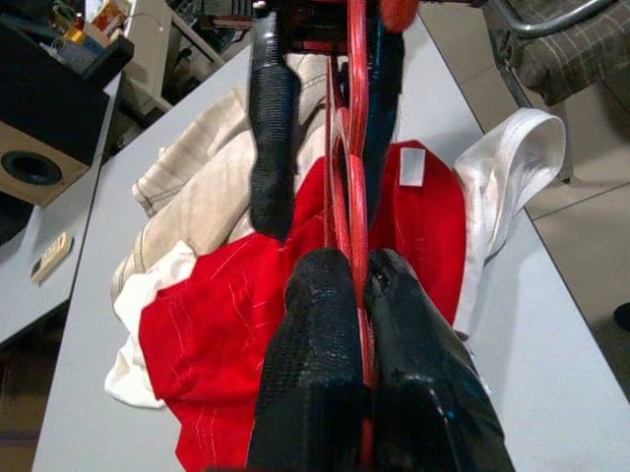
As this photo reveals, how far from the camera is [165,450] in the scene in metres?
0.412

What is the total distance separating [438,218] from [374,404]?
23.9cm

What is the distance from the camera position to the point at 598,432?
22.2 cm

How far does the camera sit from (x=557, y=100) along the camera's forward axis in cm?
72.6

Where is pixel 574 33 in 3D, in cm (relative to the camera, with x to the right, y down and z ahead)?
(42.9, -34.2, 64.9)

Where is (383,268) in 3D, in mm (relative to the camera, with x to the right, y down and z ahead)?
(13, 6, 79)

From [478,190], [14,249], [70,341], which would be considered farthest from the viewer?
[14,249]

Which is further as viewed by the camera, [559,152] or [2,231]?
[2,231]

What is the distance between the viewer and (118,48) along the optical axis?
0.946 m

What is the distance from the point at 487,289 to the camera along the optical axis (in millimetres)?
288

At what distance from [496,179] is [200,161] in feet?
1.290

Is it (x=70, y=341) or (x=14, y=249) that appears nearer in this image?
(x=70, y=341)

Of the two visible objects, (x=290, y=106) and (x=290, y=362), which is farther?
(x=290, y=106)

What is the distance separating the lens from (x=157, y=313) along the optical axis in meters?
0.389

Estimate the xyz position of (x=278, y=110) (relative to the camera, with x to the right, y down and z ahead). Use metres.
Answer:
(-0.014, -0.046, 0.141)

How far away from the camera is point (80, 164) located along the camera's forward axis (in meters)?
0.831

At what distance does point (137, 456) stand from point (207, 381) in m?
0.188

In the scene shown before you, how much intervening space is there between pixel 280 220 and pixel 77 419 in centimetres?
53.8

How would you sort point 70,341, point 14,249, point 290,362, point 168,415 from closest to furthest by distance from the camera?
point 290,362
point 168,415
point 70,341
point 14,249

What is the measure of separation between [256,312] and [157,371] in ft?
0.438

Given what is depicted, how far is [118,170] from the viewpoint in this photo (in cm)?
76.0

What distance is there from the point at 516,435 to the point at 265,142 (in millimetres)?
233

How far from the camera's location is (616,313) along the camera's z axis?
800 mm
